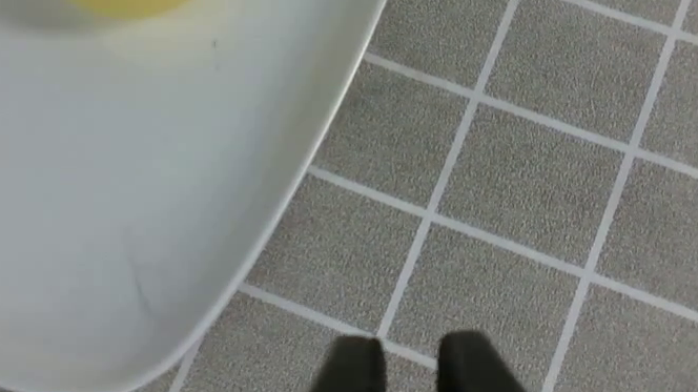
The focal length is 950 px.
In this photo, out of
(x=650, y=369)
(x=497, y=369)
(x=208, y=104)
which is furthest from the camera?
(x=208, y=104)

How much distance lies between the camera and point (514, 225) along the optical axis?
275 millimetres

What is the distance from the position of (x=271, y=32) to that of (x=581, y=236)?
0.110m

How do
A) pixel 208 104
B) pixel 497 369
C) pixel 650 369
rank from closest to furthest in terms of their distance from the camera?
pixel 497 369
pixel 650 369
pixel 208 104

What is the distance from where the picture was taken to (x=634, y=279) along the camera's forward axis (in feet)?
0.883

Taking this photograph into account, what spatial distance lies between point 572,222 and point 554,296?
0.073 feet

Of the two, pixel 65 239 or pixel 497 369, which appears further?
pixel 65 239

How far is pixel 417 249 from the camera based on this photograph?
0.276 m

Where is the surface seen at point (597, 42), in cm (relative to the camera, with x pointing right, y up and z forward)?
(7.5, 4.6, 28.6)

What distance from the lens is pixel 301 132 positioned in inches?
10.73

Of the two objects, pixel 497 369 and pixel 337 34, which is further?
pixel 337 34

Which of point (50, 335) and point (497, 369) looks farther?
point (50, 335)

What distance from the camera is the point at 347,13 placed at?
0.281 meters

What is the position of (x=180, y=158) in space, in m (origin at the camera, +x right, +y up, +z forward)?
(-0.050, 0.011, 0.282)

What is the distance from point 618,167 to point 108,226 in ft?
0.490

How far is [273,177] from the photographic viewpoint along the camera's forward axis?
27.2 cm

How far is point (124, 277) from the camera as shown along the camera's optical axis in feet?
0.902

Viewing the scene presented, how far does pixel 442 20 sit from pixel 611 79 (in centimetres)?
5.4

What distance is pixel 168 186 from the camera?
280mm

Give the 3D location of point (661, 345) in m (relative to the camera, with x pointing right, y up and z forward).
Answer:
(0.086, -0.041, 0.264)

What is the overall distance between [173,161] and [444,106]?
0.269ft

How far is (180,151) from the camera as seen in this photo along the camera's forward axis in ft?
0.925

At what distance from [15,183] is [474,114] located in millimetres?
138
